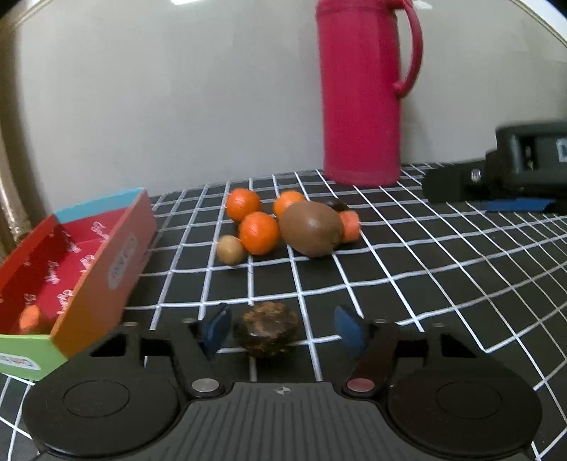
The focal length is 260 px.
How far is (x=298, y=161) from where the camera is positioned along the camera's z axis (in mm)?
483

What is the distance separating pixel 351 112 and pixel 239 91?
0.204 meters

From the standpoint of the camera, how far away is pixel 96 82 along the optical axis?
342 mm

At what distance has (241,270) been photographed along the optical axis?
241 mm

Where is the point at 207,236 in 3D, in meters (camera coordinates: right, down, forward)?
(-0.087, -0.010, 0.297)

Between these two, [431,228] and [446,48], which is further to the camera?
[446,48]

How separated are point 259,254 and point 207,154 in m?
0.297

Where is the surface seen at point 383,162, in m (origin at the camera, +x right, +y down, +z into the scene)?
(0.154, -0.126, 0.369)

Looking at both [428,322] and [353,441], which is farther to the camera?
[428,322]

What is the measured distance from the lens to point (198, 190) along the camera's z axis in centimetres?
43.0

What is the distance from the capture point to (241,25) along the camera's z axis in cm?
34.0

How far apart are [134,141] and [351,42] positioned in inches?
16.30

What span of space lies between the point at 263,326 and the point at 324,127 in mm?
349

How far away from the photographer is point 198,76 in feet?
1.252

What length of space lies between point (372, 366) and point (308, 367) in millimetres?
93

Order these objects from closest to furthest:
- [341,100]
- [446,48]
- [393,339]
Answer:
[393,339] → [341,100] → [446,48]

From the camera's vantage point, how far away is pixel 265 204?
0.360 metres

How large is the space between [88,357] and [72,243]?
1.157ft

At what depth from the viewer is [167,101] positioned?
39.6 cm

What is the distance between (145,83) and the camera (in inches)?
14.50

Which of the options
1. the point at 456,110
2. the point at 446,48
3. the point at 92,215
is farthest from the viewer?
the point at 456,110

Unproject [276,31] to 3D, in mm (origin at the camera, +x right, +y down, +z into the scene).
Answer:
(-10, -375, 352)

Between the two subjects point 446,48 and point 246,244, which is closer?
point 246,244
